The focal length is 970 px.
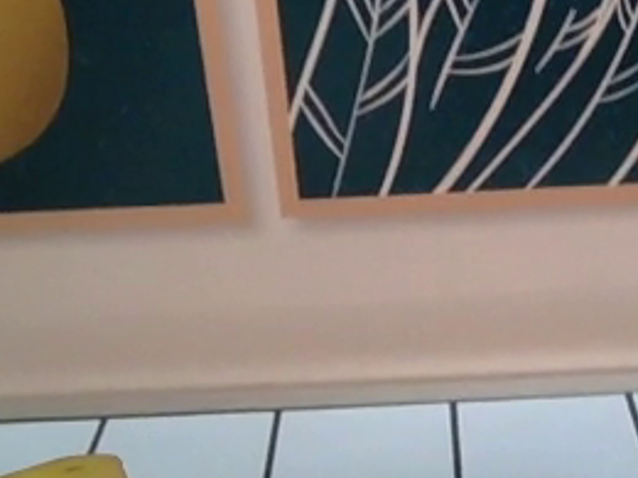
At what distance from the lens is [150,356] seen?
2.000 feet

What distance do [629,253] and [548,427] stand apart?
0.110 m

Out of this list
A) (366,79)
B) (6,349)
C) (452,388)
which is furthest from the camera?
(6,349)

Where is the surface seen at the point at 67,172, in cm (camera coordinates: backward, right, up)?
(-55.2, -13.7, 3.8)

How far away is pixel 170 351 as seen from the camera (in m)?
0.607

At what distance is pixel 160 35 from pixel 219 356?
0.666 ft

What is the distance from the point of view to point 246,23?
19.64 inches

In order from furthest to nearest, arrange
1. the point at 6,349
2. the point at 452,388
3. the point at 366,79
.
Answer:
the point at 6,349 > the point at 452,388 > the point at 366,79

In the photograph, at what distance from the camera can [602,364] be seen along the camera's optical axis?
582mm

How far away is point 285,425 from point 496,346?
134mm

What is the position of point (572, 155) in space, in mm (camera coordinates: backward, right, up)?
(-521, 140, 46)

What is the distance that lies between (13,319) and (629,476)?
0.364 meters

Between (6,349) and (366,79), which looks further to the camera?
(6,349)

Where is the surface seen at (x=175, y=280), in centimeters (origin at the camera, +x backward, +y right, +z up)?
(-58.2, -8.2, -2.3)

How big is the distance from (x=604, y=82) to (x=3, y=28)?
31.5 centimetres

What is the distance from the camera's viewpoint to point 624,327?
0.573 metres

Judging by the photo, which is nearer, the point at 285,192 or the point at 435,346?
the point at 285,192

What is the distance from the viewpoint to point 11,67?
20.56 inches

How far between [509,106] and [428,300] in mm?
130

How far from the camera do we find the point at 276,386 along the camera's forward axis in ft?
1.983

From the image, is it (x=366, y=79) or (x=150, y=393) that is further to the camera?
(x=150, y=393)

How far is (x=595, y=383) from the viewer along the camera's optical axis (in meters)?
0.556

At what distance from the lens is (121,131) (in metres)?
0.536
